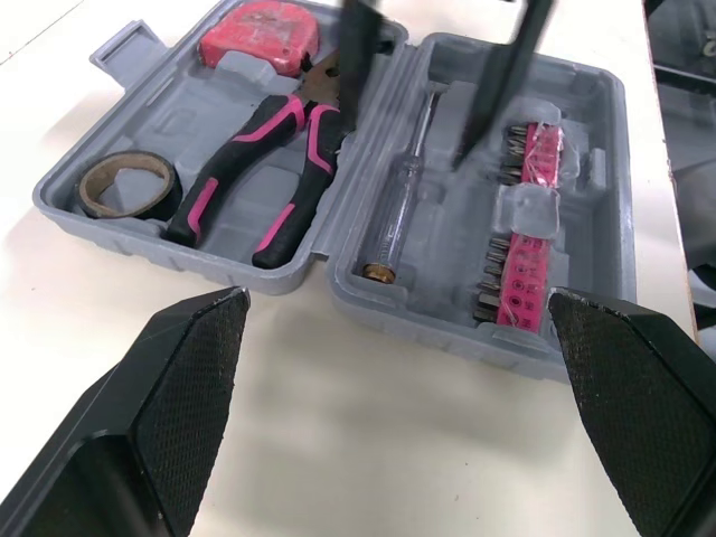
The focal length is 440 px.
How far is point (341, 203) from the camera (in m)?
0.19
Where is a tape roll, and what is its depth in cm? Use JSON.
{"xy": [126, 185], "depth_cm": 19.7}
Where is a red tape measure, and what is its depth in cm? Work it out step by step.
Pixel: (263, 34)
Opposite edges: (210, 29), (319, 43)
Size in pixels = √((319 - 210)² + (43 - 29)²) = 110 px
Physical size ≈ 6.3 cm
Distance from the camera = focal length · physical size / size in pixels = 440 · 6.3 / 110 = 25.2 cm
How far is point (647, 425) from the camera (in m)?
0.07
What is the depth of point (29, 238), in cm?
18.6
